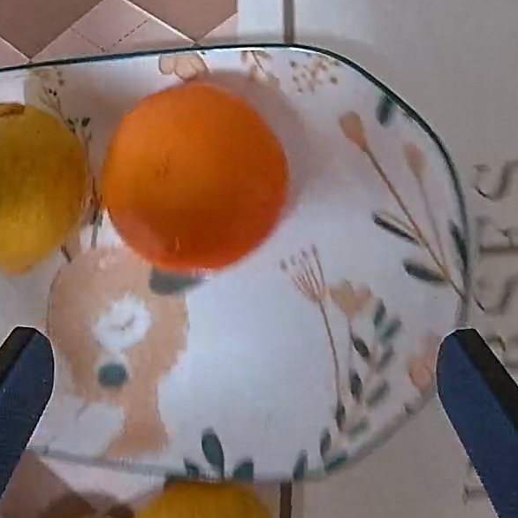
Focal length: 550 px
If the yellow lemon should be pushed toward the orange @ (193, 175), do the fingers go on its left or right side in the camera image?

left

Reading this photo right to left, which comes first, the yellow lemon or the orange @ (193, 175)?

the orange

